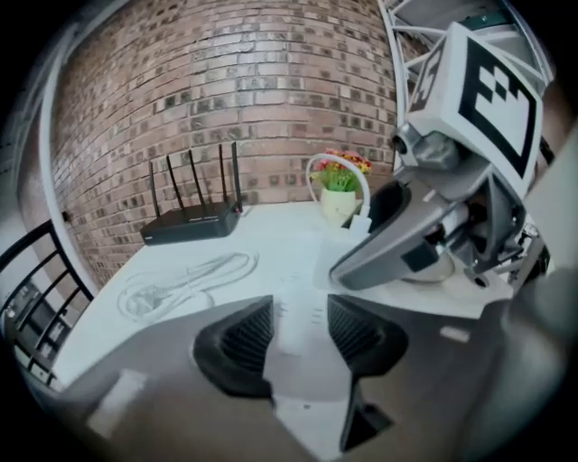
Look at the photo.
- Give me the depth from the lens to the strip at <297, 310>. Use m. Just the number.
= 0.135
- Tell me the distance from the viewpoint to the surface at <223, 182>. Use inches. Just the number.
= 15.4
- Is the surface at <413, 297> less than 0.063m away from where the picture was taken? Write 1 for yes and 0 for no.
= 0
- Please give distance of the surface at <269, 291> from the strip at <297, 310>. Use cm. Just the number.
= 4.4
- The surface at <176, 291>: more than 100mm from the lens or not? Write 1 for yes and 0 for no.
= 1
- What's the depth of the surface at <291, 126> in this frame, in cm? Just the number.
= 40.4
